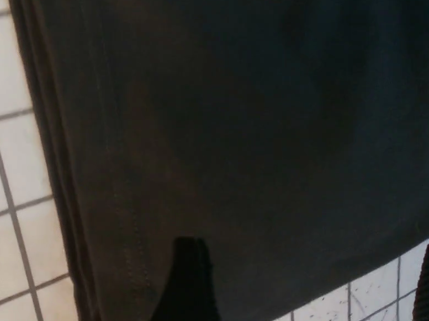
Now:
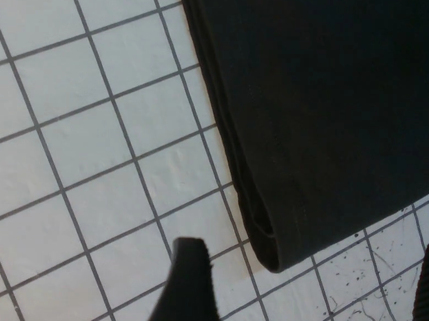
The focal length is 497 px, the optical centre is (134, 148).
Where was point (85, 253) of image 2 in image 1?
[33, 290]
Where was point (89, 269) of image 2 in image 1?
[34, 310]
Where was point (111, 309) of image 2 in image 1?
out of view
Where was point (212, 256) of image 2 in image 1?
hidden
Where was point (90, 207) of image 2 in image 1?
[50, 230]
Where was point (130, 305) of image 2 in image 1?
out of view
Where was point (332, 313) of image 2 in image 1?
out of view
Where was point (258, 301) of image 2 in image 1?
out of view
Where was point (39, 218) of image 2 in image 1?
out of view
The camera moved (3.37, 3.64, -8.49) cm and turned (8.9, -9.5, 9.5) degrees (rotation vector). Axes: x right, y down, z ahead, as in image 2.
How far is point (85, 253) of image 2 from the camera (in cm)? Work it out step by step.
Match in image 1: (33, 290)
Lens distortion: small
With the camera's turn undone = (33, 290) rotated by (-8.9, 9.5, -9.5) degrees = (145, 384)
Disparity in y = 384 - 253 = 131 px
Pixels from centre = 384 - 148 = 236 px
Depth = (focal length * move down - pixels from centre * move ahead) / disparity = (497 * 3.64 - 236 * (-8.49)) / 131 = (1809.08 - (-2003.64)) / 131 = 3812.72 / 131 = 29.1 cm
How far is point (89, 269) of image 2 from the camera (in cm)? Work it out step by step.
Match in image 1: (34, 310)
Lens distortion: small
With the camera's turn undone = (34, 310) rotated by (-8.9, 9.5, -9.5) degrees = (150, 406)
Disparity in y = 406 - 269 = 137 px
Pixels from centre = 406 - 148 = 258 px
Depth = (focal length * move down - pixels from centre * move ahead) / disparity = (497 * 3.64 - 258 * (-8.49)) / 137 = (1809.08 - (-2190.42)) / 137 = 3999.5 / 137 = 29.2 cm
